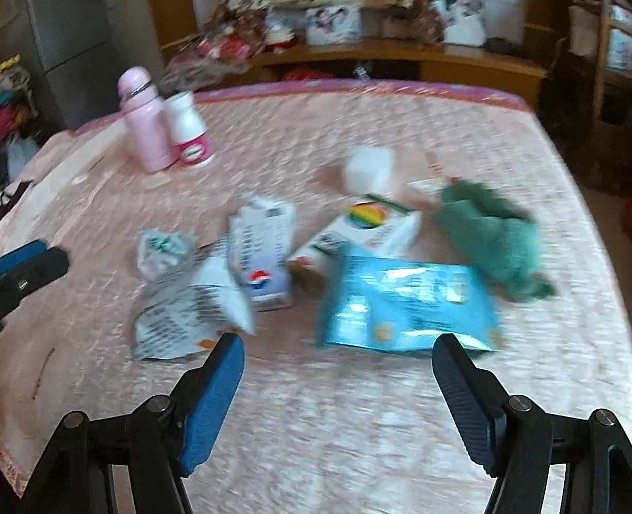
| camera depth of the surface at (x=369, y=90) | 564 millimetres |
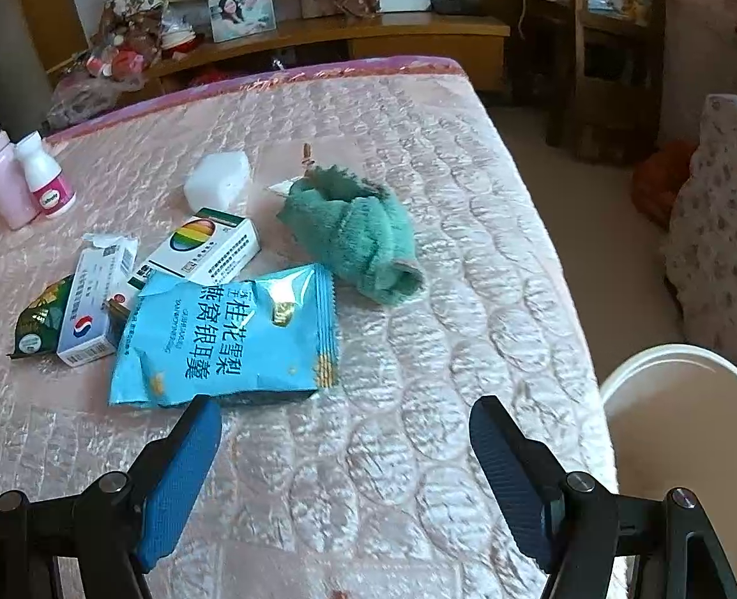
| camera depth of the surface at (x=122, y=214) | 335 millimetres |
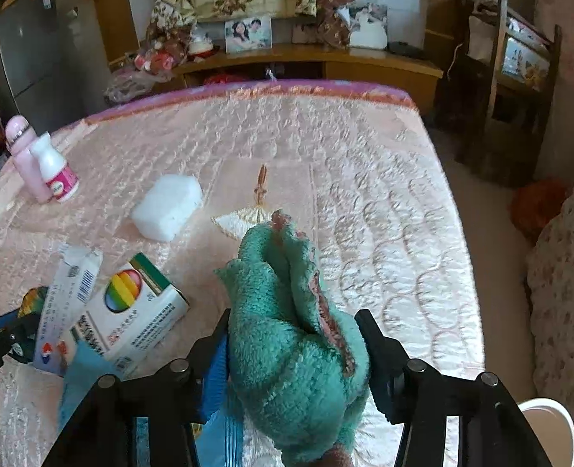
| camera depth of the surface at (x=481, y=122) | 792 millimetres |
